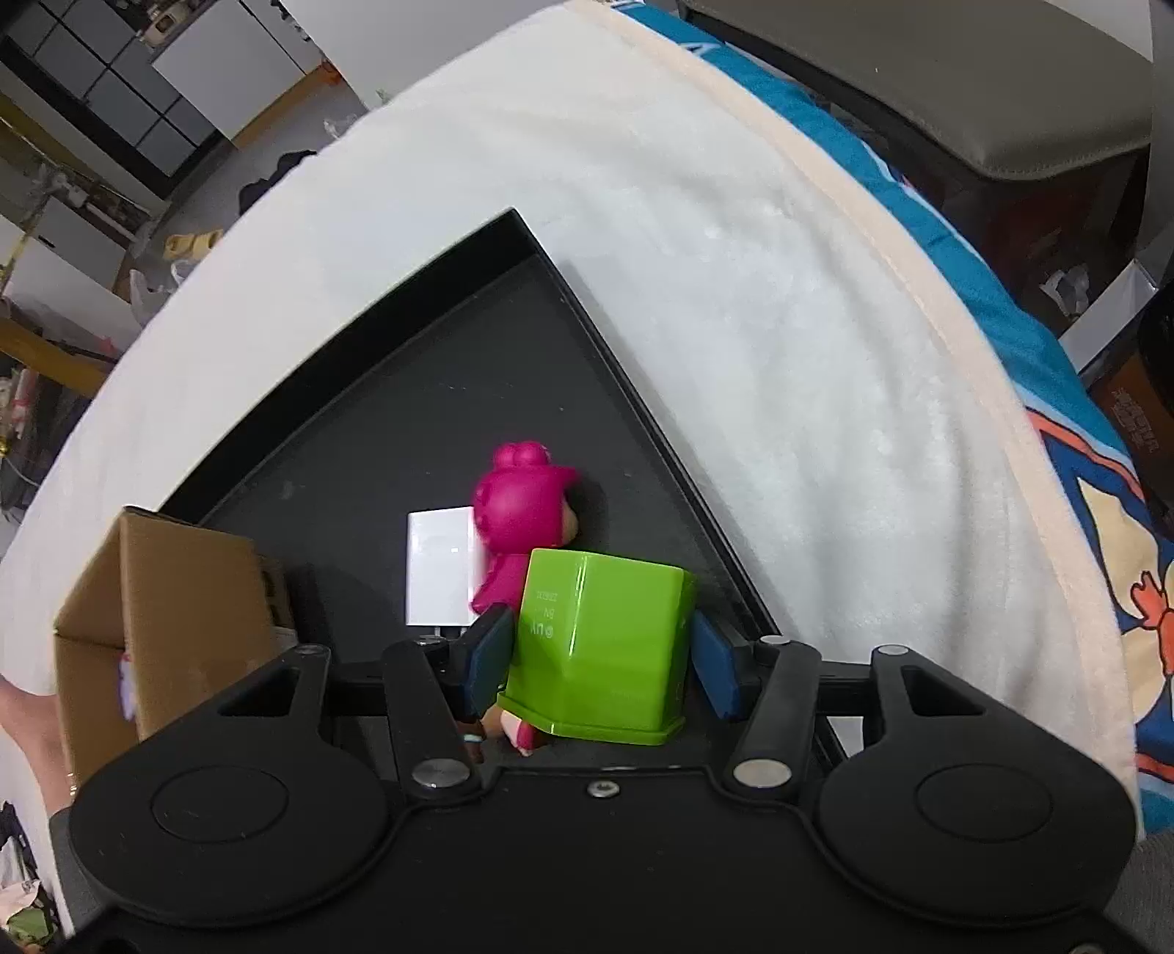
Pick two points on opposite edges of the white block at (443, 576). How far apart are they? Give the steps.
Real size ≈ 4.4 cm
Edge pixels: (443, 509), (443, 626)
Size in pixels = 626 − 509 = 117 px
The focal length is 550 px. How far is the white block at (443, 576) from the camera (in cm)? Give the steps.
Depth = focal length × real size ÷ size in pixels = 550 × 4.4 ÷ 117 = 20.7 cm
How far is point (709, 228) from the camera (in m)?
0.235
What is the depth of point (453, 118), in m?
0.342
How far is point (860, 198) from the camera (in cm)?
20.3
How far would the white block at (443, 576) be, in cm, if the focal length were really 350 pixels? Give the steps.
Depth = focal length × real size ÷ size in pixels = 350 × 4.4 ÷ 117 = 13.2 cm
